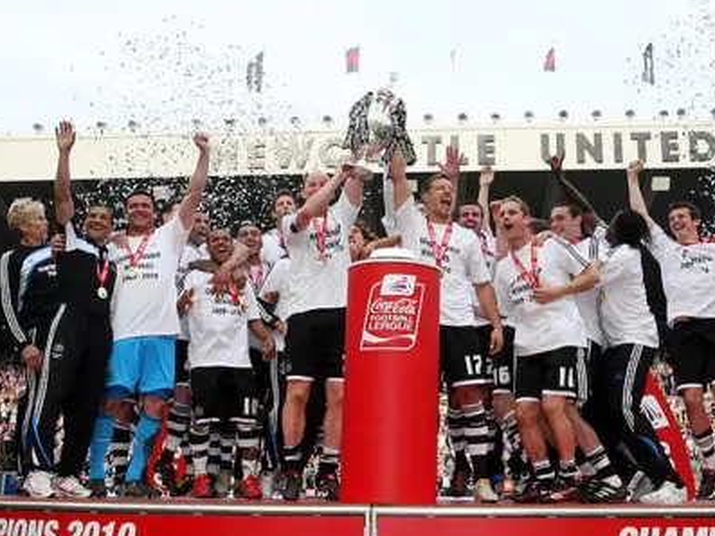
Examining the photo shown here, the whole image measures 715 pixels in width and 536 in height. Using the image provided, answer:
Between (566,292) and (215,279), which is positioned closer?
(566,292)

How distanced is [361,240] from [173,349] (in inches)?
67.5

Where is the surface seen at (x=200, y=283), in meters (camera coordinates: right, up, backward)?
(-1.23, -0.12, -8.54)

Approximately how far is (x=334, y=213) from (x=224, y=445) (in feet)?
9.44

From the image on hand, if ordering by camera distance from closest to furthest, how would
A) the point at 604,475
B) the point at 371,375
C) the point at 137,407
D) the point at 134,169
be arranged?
the point at 371,375 → the point at 604,475 → the point at 137,407 → the point at 134,169

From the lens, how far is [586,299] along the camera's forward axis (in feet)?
24.7

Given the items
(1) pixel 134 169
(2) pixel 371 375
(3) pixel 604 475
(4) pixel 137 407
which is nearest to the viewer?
(2) pixel 371 375

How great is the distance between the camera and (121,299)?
7565 millimetres

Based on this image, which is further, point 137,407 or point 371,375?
point 137,407

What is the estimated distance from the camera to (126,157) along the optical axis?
977 inches

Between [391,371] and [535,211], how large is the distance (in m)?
23.3

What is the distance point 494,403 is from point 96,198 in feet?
65.7

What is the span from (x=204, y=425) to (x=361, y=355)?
2976mm

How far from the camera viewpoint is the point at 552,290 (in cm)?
671

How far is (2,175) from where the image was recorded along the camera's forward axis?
2598cm

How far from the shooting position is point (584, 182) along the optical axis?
2548 centimetres

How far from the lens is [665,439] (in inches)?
410

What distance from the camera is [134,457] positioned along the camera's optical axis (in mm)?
7944

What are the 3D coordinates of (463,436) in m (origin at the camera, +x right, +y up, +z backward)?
(0.78, -1.24, -7.84)

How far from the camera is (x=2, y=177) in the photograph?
26.0 meters

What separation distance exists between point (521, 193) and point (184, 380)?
1927 centimetres

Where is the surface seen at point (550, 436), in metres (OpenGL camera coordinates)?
(1.37, -1.20, -7.56)
